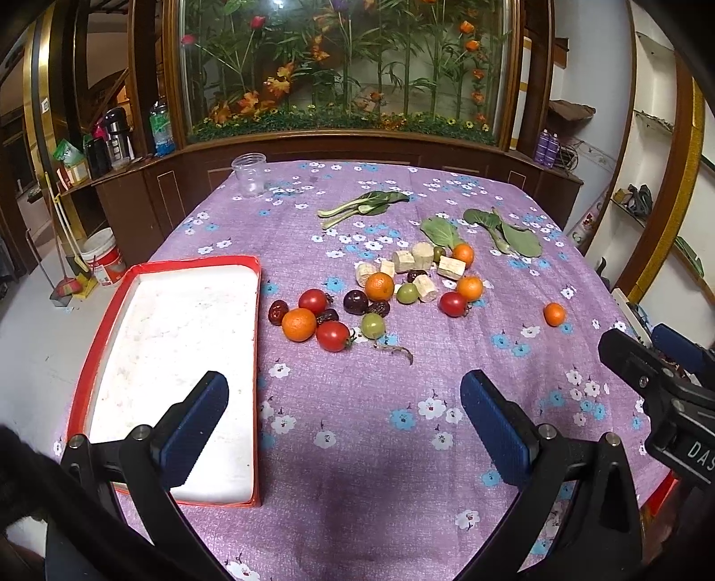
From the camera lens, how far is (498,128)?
1185 millimetres

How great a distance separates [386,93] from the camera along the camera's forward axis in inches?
44.78

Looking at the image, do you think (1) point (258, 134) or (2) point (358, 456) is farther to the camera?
(1) point (258, 134)

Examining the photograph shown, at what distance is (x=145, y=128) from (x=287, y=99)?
2.698 ft

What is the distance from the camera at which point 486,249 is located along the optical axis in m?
0.435

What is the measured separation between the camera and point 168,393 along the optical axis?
22.4 centimetres

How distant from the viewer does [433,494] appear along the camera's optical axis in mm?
173

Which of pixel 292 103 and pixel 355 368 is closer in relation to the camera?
pixel 355 368

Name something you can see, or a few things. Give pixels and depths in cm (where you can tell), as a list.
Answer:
- leafy stalk (362, 205): 50.1 cm
- clear plastic cup (250, 174)
- purple flowered cloth (357, 424): 22.4 cm
- red-rimmed white tray (250, 339)

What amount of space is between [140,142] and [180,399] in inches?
64.51

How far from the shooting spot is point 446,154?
1.276 metres

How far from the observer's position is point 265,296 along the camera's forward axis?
1.117 ft

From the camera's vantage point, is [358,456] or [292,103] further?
[292,103]

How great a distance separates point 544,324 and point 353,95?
1.358 metres

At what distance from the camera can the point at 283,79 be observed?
1014 millimetres

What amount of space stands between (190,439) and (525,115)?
6.487ft

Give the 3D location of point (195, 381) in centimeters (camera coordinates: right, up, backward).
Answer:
(-15.0, -9.0, -24.0)

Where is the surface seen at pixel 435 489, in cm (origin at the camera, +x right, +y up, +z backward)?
(7.6, -16.3, -17.7)
